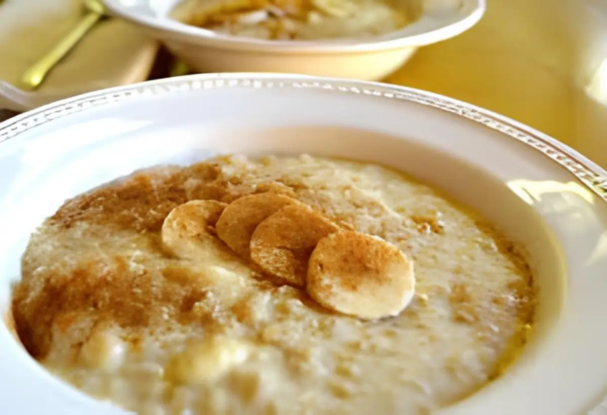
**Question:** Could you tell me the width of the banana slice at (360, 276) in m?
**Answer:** 0.033 m

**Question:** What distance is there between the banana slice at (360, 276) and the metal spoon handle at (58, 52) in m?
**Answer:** 0.237 m

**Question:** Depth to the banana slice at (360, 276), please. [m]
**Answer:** 0.269 m

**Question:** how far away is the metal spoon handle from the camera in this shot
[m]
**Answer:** 0.434 m

